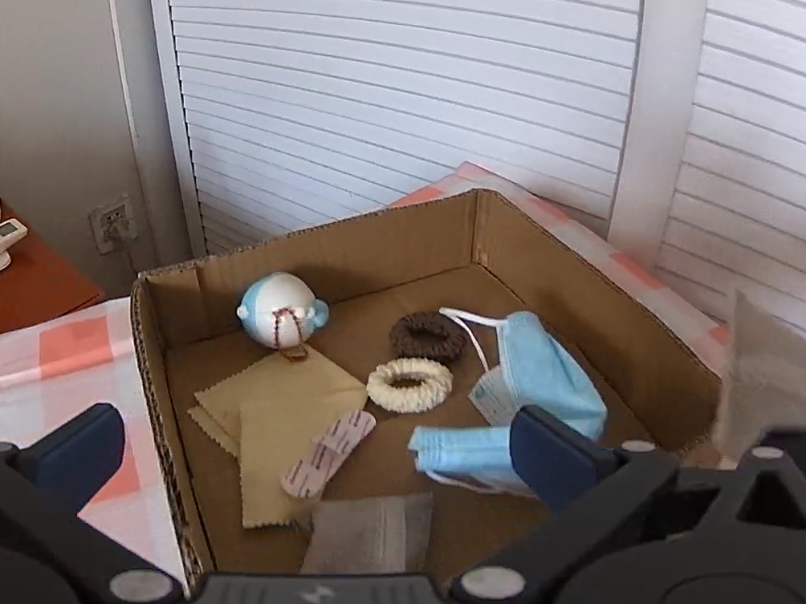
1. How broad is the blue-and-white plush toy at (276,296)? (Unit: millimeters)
about 47 mm
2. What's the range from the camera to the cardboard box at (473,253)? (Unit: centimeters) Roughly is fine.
about 44 cm
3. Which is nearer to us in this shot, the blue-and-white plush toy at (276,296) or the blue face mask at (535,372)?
the blue face mask
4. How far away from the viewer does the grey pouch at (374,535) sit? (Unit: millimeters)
about 236 mm
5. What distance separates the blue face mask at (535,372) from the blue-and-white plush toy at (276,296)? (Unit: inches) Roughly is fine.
about 6 in
